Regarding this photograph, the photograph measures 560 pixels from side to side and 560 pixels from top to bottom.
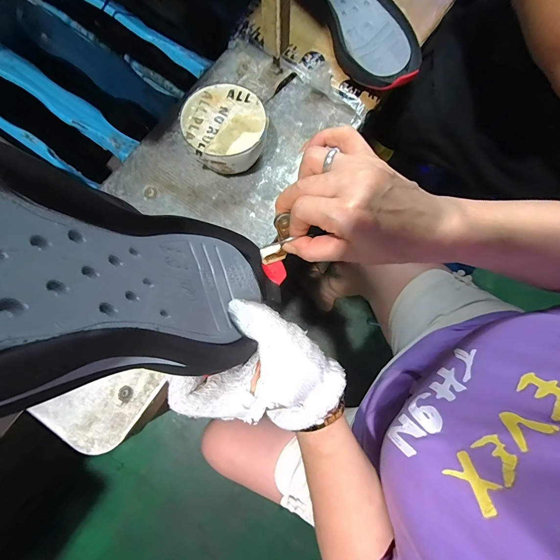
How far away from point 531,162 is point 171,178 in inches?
19.92

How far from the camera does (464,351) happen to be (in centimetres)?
28.6

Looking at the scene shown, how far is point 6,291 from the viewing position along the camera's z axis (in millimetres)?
103

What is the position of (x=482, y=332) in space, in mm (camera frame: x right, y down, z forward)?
(187, 48, 290)

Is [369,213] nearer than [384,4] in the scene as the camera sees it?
Yes

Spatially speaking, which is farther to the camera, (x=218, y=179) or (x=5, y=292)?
(x=218, y=179)

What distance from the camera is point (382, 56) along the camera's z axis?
0.451 m

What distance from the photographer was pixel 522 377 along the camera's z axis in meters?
0.231

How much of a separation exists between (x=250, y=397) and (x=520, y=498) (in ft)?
0.552

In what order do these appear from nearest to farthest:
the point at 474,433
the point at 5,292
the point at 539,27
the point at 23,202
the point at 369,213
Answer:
the point at 5,292
the point at 23,202
the point at 369,213
the point at 474,433
the point at 539,27

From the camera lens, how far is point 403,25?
0.463 m

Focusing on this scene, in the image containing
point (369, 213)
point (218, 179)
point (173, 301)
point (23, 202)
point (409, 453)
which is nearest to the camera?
point (23, 202)

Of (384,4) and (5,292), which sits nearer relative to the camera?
(5,292)

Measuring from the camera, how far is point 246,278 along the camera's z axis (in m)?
0.277

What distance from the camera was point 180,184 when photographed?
1.408 ft

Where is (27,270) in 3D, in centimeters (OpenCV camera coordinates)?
(-9.2, -0.3, 11.5)

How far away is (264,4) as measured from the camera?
364 millimetres

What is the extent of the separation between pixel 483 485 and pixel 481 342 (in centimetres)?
12.1

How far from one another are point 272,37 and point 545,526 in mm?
514

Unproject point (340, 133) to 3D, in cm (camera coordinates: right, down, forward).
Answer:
(4.6, -11.0, 23.8)

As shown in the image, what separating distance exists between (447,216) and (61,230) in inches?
9.43

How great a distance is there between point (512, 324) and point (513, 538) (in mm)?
161

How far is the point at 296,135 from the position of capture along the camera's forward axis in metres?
0.447
